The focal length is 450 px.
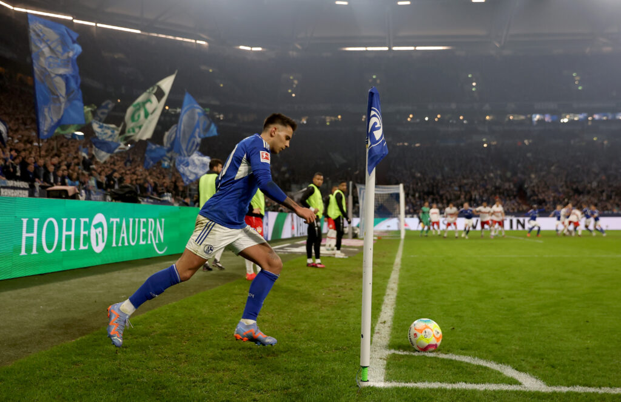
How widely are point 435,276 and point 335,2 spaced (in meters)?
26.5

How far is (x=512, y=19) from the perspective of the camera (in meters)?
33.2

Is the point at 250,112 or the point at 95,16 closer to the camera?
the point at 95,16

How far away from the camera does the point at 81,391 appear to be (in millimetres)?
2762

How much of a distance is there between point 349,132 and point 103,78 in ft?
81.6

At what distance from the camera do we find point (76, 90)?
11.0m

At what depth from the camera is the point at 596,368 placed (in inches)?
128

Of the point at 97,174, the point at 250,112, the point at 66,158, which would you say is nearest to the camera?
the point at 97,174

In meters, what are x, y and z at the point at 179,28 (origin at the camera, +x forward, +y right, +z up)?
(33.22, -9.72, 12.77)

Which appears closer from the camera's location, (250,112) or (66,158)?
(66,158)

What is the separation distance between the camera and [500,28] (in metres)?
34.2

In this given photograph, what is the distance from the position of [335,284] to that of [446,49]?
3612 centimetres

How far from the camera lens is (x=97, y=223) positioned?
9062mm

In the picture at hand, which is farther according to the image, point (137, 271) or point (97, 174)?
point (97, 174)

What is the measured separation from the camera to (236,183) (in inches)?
146

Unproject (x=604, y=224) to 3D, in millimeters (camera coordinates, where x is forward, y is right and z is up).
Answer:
(33031, 21633, -1764)

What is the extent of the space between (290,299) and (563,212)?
23.7 metres

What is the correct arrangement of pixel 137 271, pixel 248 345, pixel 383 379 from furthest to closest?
pixel 137 271
pixel 248 345
pixel 383 379

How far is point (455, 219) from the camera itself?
26.7 meters

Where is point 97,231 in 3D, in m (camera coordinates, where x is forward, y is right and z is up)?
(9.11, -4.33, -0.62)

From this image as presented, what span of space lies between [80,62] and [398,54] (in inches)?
1022

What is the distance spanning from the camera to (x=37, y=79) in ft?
32.7

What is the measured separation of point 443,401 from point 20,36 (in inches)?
1240
